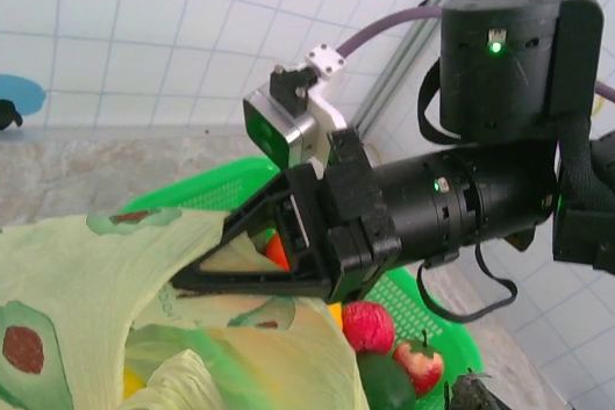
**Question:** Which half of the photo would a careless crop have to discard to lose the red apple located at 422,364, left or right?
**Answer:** right

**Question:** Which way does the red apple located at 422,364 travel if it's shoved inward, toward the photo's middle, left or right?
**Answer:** left

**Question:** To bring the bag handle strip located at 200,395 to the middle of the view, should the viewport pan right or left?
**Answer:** left

